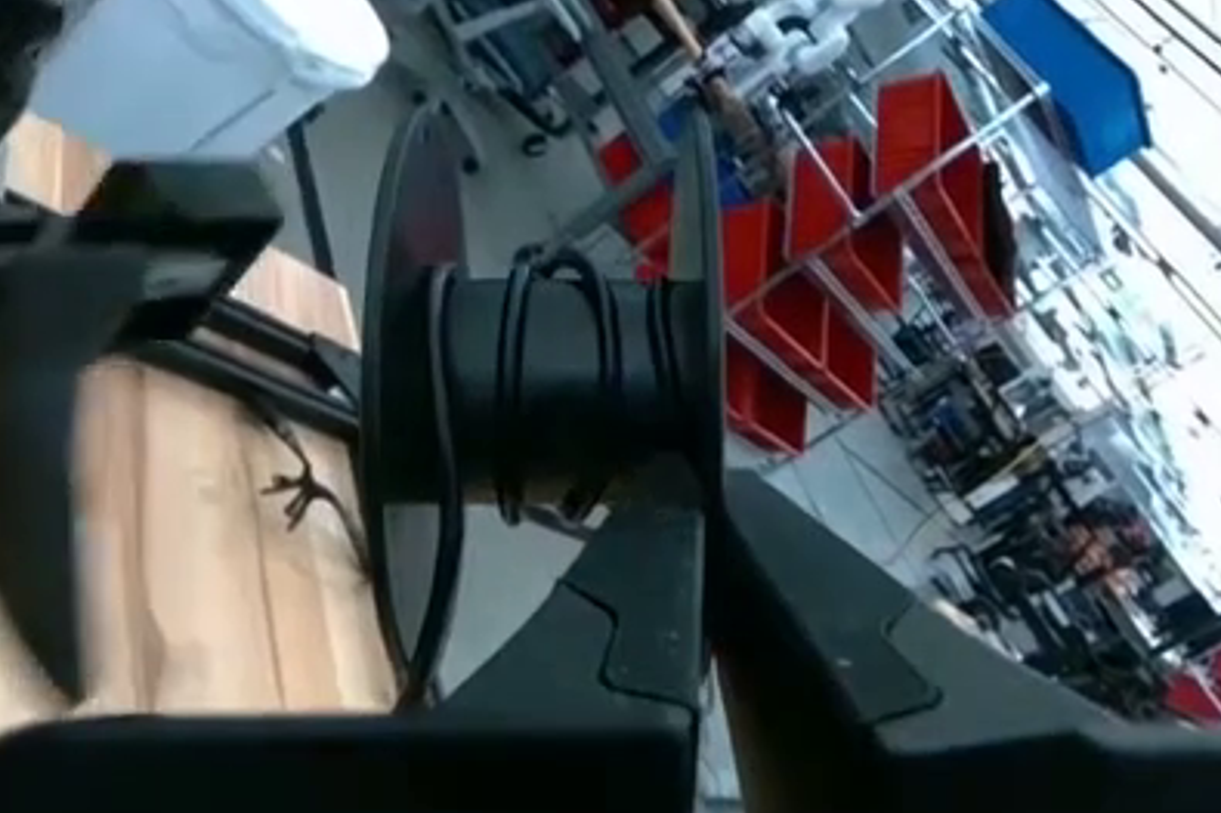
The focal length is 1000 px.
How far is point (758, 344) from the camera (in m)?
3.384
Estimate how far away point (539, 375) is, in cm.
12.3
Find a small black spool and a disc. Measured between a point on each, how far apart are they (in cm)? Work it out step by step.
Small black spool: at (567, 357), depth ~ 12.4 cm
Disc: at (403, 326), depth ~ 12.0 cm
Gap across the image ~ 2.0 cm
Depth gap = 12.4 - 12.0 = 0.4 cm
Distance = sqrt(gap across the image**2 + depth gap**2) = sqrt(2.0**2 + 0.4**2) = 2.0 cm
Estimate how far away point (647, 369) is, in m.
0.122
